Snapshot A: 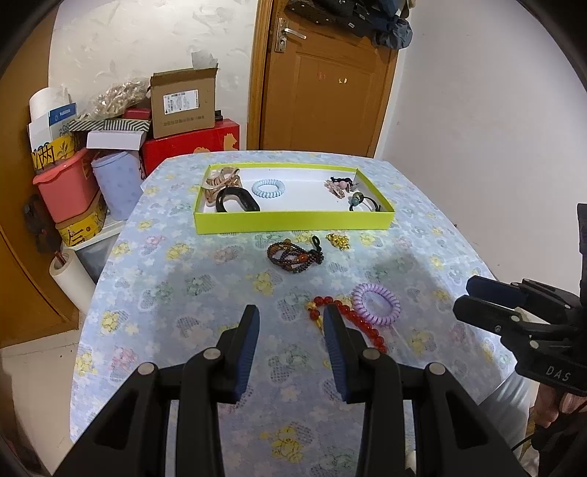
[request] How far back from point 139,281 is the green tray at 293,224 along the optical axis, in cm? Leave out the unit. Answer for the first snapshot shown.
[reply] 7.8
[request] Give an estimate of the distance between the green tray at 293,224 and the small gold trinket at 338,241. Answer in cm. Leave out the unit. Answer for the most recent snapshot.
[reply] 6.1
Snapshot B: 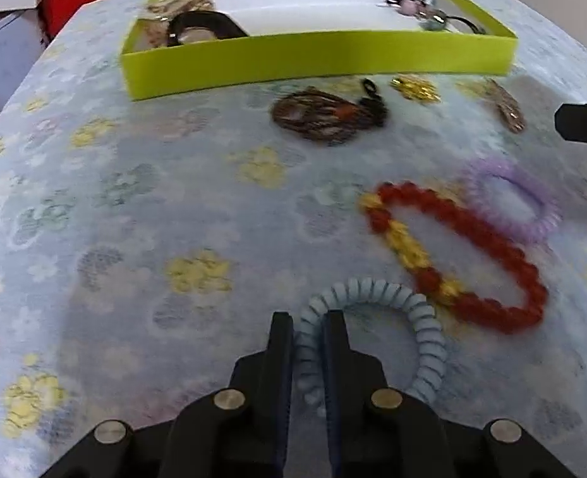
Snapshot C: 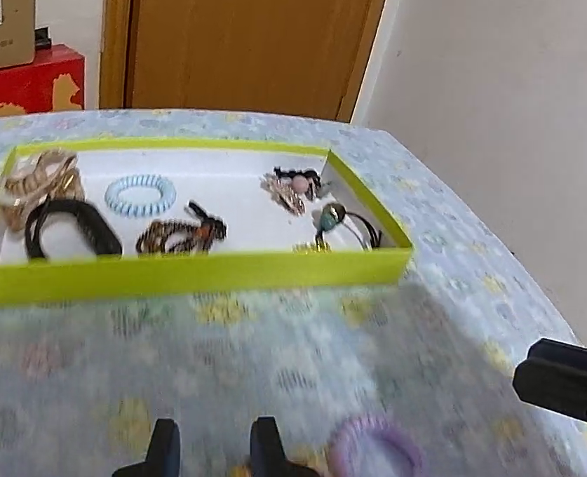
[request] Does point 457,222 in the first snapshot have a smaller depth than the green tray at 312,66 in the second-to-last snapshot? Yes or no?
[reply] no
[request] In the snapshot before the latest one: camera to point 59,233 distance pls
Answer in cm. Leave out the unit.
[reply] 15.9
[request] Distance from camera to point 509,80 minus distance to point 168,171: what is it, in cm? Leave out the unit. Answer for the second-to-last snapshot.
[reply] 6.1
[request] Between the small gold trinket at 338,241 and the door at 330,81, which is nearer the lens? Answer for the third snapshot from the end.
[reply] small gold trinket
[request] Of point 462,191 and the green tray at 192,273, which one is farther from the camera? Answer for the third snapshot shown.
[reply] point 462,191
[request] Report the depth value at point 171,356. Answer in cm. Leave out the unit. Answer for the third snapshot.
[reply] 20.7
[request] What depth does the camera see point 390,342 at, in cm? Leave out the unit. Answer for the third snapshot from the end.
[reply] 19.0
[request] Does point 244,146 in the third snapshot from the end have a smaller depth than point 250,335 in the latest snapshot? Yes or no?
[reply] no
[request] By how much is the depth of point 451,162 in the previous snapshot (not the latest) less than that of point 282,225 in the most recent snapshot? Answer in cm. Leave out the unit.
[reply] 14.4
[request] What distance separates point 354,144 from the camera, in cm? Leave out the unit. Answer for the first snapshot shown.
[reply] 127.7
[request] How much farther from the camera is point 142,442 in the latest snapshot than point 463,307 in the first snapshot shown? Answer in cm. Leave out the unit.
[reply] 4.7
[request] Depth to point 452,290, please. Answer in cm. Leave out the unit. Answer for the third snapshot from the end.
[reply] 24.5
